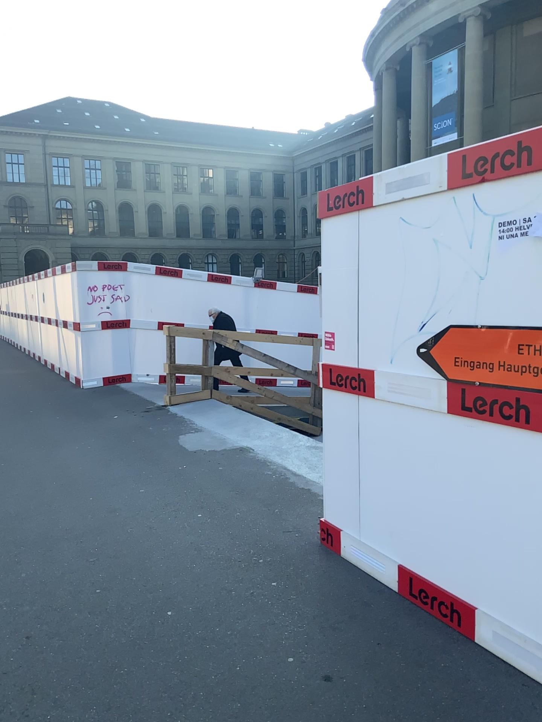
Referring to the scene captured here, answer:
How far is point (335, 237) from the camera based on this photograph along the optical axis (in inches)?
129

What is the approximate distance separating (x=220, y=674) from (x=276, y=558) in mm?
1038

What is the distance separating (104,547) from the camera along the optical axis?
3637mm

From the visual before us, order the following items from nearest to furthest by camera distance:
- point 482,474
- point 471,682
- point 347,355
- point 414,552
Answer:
point 471,682, point 482,474, point 414,552, point 347,355

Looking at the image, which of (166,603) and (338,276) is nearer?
(166,603)

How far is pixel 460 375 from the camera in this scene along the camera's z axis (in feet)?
8.28

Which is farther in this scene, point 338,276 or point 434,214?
point 338,276

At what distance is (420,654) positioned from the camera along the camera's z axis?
2498 millimetres

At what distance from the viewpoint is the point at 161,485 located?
15.6ft

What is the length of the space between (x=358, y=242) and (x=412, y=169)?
501mm

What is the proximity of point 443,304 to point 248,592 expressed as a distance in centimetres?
174

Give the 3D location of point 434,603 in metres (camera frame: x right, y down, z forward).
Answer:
(0.76, 1.16, 2.76)

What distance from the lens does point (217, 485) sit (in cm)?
472

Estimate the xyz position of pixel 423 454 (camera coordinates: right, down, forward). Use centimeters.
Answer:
(72, 48, 282)

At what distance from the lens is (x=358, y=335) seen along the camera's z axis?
3213mm

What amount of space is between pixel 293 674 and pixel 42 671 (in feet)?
3.46

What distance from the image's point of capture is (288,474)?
4957 millimetres

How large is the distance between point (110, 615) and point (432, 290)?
2.17 meters

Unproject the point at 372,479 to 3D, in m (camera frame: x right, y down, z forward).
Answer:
(0.55, 0.67, 3.18)

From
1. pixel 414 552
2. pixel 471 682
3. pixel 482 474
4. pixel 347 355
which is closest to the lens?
pixel 471 682

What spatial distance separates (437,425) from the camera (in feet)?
8.92

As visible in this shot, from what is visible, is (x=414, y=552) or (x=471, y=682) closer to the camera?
(x=471, y=682)

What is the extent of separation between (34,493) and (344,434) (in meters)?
2.65
